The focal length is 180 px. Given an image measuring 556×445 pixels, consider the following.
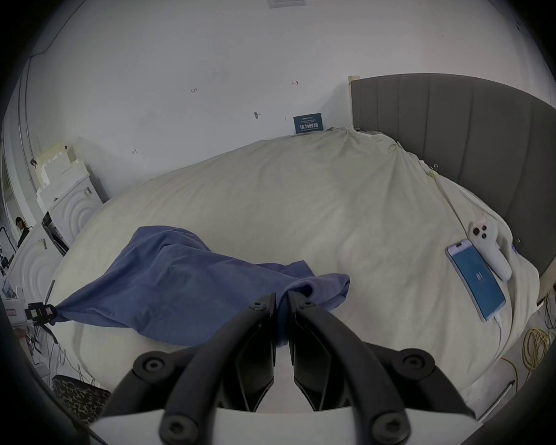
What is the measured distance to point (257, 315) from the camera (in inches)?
3.08

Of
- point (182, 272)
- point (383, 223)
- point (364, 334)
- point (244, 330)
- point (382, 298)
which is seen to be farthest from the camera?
point (383, 223)

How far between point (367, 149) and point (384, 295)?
20.84 inches

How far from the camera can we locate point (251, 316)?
0.255ft

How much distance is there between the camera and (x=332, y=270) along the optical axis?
25.5cm

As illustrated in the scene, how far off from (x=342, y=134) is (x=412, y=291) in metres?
0.784

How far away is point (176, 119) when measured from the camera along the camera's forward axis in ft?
2.959

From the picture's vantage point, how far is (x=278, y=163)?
0.611 metres

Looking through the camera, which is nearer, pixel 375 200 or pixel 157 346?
pixel 157 346

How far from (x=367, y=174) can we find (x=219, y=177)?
53.0 cm

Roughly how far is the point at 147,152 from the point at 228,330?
4.808 feet

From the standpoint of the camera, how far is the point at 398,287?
0.200 m

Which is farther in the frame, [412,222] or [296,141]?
[296,141]

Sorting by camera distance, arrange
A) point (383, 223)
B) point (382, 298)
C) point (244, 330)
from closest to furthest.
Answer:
point (244, 330) → point (382, 298) → point (383, 223)

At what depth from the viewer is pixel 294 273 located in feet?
0.838

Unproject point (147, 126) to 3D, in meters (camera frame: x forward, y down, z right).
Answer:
(0.893, -0.667, -0.935)

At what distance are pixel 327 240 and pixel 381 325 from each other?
0.166 metres

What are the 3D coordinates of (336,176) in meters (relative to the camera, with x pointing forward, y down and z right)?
(0.444, -0.124, 0.159)

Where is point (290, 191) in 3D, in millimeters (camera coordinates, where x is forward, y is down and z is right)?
(441, -80, 32)

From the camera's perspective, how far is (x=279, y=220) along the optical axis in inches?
14.41

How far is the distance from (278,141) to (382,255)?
2.750 ft

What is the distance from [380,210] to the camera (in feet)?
1.024

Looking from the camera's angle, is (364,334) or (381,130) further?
(381,130)
